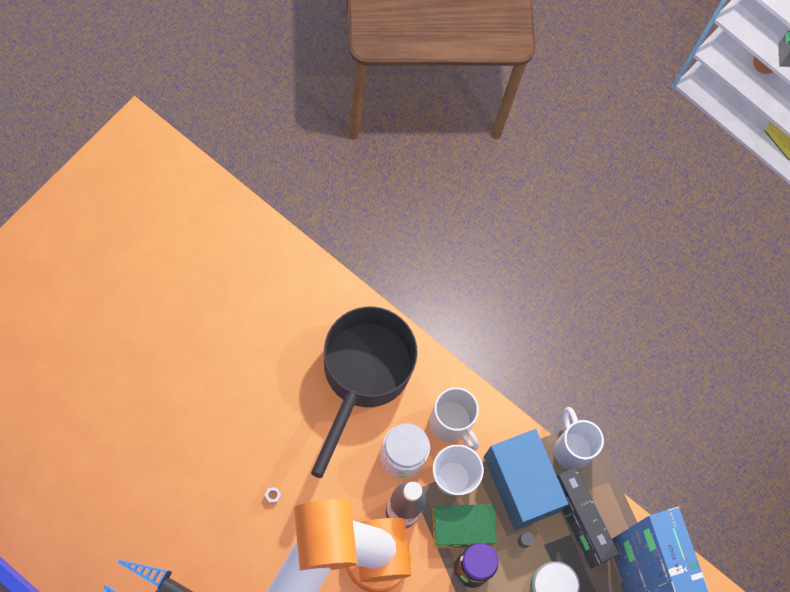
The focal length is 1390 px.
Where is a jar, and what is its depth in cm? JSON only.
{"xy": [404, 450], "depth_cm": 246.4}
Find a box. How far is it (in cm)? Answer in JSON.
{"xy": [586, 520], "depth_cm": 245.8}
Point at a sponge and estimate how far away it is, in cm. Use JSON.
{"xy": [463, 525], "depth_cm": 249.5}
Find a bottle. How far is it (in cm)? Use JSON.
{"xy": [406, 502], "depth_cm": 234.9}
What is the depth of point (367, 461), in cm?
255.8
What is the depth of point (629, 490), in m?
3.450
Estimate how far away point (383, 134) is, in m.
3.694
